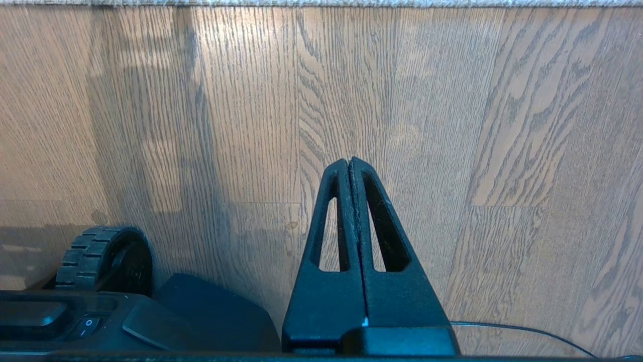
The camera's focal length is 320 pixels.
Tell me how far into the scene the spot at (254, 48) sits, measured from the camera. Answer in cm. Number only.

40.9

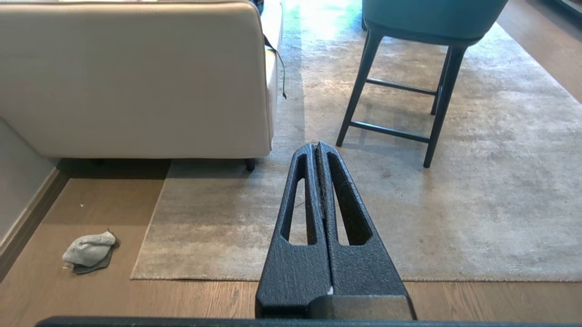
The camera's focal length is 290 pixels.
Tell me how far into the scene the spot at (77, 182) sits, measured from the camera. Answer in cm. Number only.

117.5

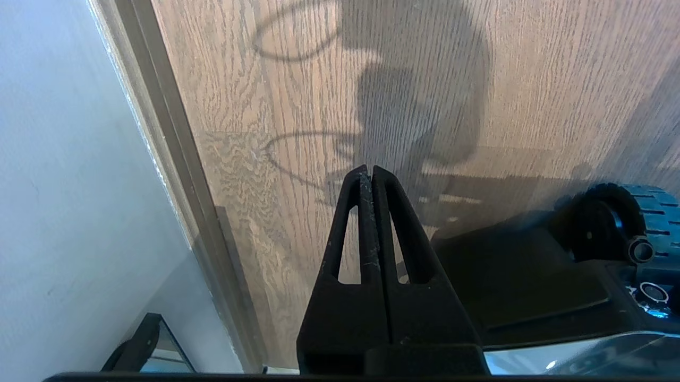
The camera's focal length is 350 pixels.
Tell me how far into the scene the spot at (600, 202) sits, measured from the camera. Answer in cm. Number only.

44.9

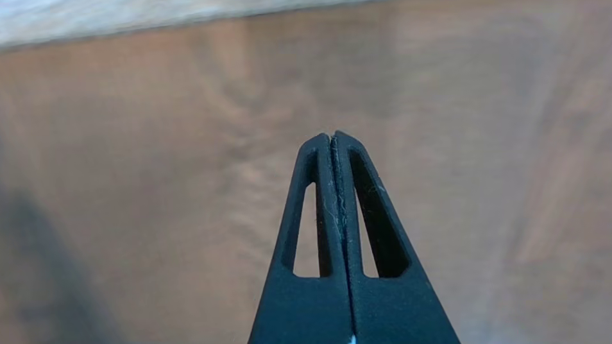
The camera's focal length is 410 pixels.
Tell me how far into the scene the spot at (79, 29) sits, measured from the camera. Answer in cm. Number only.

22.0

